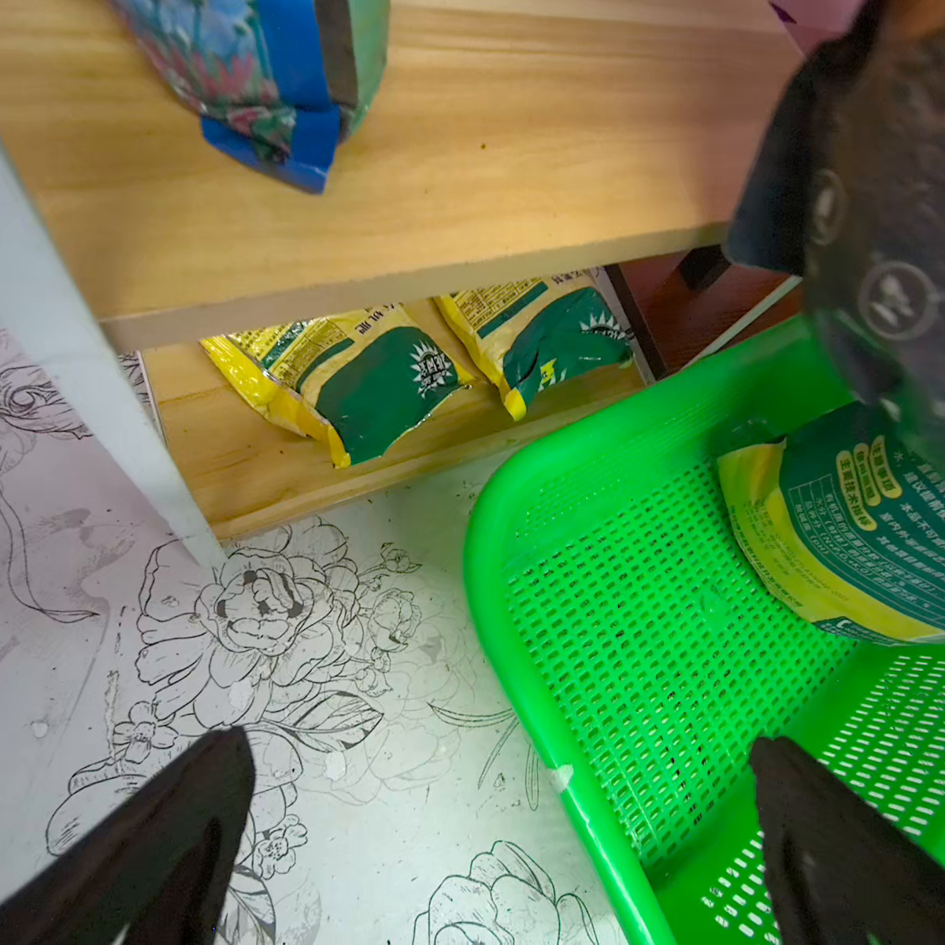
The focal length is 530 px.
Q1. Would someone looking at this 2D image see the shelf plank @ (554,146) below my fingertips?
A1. no

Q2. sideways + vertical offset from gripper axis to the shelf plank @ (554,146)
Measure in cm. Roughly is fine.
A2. 2 to the right, 10 up

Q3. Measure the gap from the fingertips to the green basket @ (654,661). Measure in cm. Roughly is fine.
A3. 27

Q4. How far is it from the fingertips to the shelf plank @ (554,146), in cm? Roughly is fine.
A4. 15

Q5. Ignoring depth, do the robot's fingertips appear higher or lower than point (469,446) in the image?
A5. lower

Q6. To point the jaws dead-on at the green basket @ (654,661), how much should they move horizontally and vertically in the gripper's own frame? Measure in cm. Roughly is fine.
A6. 10 to the right, 17 down

